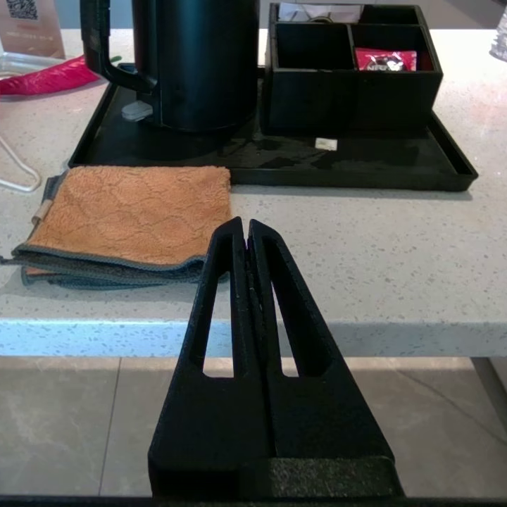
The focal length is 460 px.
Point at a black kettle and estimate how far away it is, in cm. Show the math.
Location: (191, 82)
Endpoints: (88, 66), (256, 66)
Size in the image = 256 - 88 = 168 px
Real size ~ 16.6 cm
Depth = focal length * real size / size in the image = 460 * 16.6 / 168 = 45.5 cm
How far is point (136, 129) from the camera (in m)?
0.48
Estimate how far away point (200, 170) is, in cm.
38.2
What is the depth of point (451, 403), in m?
1.22
